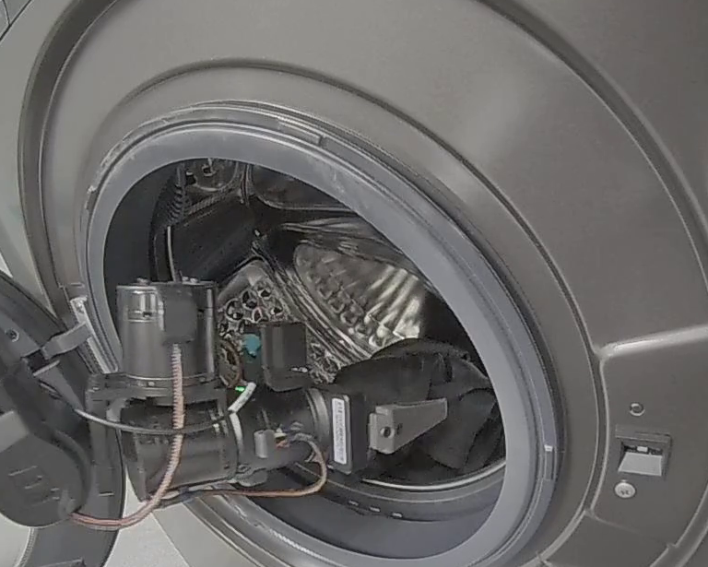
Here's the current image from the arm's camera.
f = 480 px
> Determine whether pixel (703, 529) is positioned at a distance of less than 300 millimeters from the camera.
Yes
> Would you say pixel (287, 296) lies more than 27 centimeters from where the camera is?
Yes
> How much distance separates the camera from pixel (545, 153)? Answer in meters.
0.14 meters
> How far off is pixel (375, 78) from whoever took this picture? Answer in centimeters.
16 centimeters
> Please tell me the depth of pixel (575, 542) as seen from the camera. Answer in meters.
0.20 meters
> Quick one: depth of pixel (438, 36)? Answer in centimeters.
14 centimeters
